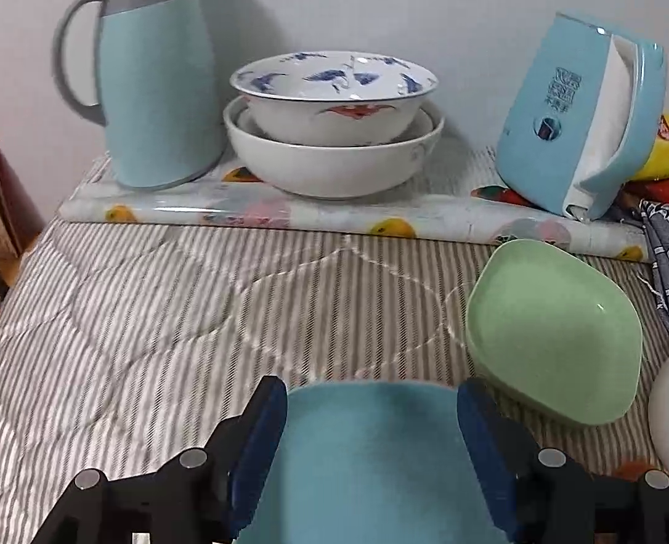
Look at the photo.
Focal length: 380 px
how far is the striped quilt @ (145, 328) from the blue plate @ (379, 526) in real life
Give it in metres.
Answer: About 0.204 m.
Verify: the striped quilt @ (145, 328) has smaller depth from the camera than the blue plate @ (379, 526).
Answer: no
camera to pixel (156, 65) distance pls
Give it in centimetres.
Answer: 26.3 cm or so.
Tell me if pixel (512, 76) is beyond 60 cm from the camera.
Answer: no
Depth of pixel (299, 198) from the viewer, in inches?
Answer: Depth: 12.1 in.
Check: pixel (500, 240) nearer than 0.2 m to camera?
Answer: no
